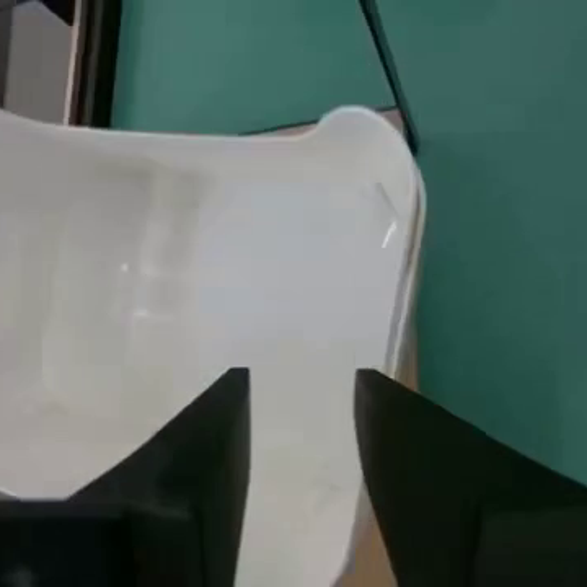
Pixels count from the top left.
**Question:** Left of the end effector or right of it, where's the white basket at (170, 258)? Tell me briefly.
**Answer:** Easy: left.

**Question:** Give me the depth of the white basket at (170, 258). (Unit: millimetres) Roughly is fine. Tell me briefly.
**Answer:** Around 300 mm.

